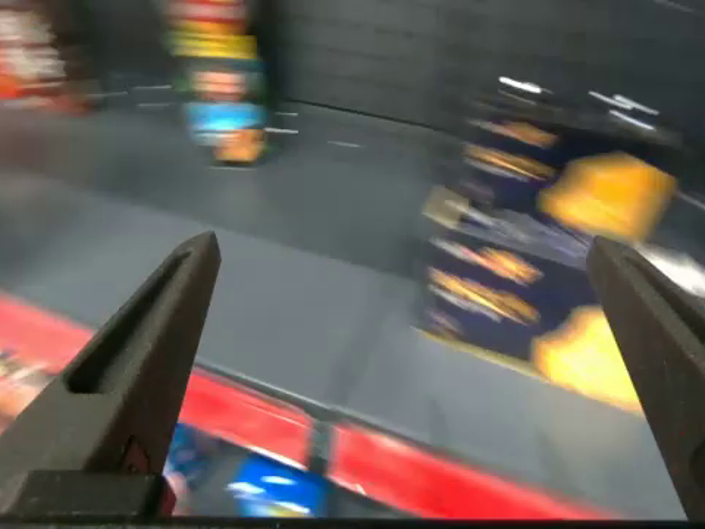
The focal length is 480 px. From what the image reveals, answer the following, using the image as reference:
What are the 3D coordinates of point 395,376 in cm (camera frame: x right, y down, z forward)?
(3.1, 7.9, 33.4)

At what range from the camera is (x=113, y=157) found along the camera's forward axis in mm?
540

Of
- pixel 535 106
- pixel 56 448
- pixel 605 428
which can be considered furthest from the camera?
pixel 535 106

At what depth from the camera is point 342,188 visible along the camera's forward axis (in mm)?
501

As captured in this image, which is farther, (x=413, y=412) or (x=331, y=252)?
(x=331, y=252)

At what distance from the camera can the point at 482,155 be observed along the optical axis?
472 millimetres

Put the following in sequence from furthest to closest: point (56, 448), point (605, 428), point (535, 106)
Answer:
point (535, 106), point (605, 428), point (56, 448)

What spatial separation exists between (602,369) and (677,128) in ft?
0.902

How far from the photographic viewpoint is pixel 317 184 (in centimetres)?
50.7

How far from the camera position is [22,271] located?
16.22 inches

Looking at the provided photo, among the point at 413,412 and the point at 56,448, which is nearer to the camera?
the point at 56,448

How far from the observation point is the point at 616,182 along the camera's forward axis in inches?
17.08

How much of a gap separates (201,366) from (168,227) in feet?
0.551

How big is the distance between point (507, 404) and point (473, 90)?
1.015 ft

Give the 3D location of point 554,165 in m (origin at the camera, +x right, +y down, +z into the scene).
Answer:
(0.195, -0.095, 0.449)

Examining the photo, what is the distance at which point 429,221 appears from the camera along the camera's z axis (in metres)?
0.464

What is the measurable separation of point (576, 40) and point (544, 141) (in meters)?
0.090

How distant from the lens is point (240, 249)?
0.432 m

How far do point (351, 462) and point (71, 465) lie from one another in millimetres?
270

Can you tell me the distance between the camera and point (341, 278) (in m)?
0.407

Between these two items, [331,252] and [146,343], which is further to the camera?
[331,252]

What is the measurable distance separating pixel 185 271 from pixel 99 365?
0.029m

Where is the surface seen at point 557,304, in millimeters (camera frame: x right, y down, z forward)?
(128, 25, 291)
